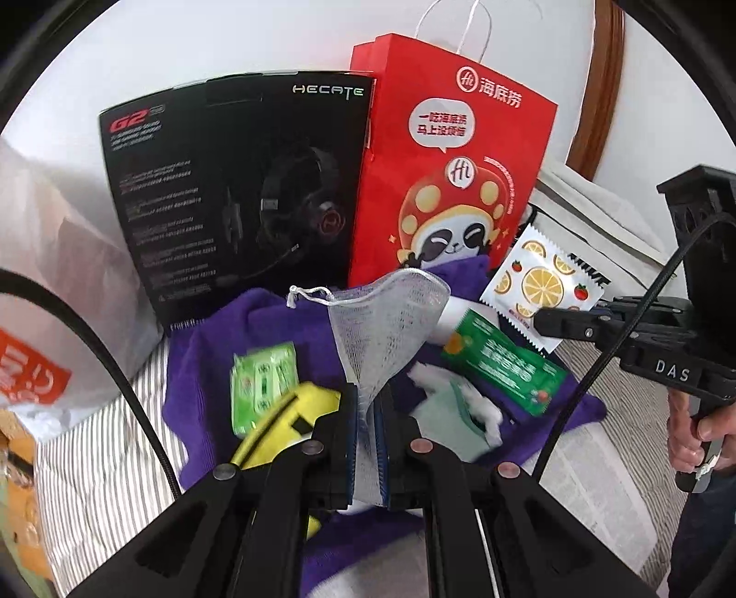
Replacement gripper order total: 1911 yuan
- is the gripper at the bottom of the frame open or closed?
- It's closed, pinching a white mesh bag.
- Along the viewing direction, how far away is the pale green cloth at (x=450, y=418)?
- 21.3 centimetres
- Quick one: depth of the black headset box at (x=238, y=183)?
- 18.1 centimetres
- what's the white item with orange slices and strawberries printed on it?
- It's a small sachet with a fruit print.
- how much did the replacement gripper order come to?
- The order came to 1911 yuan.
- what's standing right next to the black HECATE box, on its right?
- a red paper bag
